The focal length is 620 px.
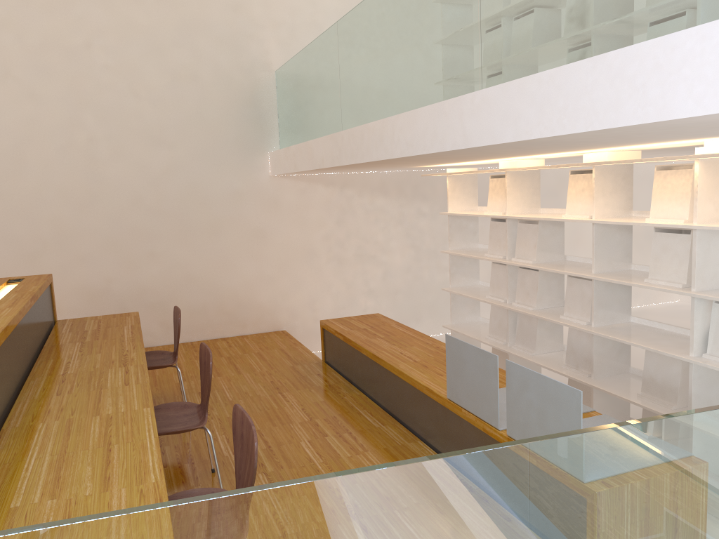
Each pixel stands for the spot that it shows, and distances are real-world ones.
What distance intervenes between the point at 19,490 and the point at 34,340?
5.65 ft

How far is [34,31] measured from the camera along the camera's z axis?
17.2 ft

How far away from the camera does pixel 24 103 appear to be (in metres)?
5.27

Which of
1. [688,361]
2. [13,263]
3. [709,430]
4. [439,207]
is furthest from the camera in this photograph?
[439,207]

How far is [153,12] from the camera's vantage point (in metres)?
5.55

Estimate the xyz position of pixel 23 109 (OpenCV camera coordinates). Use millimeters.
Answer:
(-2844, -1358, 5271)

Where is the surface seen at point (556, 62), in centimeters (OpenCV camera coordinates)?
(70, -74, 222)

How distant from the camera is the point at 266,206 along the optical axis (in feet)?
20.0

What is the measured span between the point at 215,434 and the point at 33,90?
11.6ft

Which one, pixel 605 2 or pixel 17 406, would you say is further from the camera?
pixel 17 406

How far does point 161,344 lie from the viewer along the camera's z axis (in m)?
5.89

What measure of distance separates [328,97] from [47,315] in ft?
7.93

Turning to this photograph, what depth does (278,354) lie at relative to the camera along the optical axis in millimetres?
5366

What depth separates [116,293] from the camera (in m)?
5.69

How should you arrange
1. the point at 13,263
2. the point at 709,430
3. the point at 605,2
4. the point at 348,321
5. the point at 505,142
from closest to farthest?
the point at 709,430
the point at 605,2
the point at 505,142
the point at 348,321
the point at 13,263

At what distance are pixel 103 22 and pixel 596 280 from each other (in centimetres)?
459

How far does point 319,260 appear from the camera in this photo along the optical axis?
6353 millimetres

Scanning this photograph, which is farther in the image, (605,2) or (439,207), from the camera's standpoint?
(439,207)

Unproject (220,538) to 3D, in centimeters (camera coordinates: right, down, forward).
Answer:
(-30, 58, 134)

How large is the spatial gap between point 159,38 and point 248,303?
257 centimetres

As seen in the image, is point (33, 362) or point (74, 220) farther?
point (74, 220)

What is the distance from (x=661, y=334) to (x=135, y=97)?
4647 millimetres

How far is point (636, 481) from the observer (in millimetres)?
1649
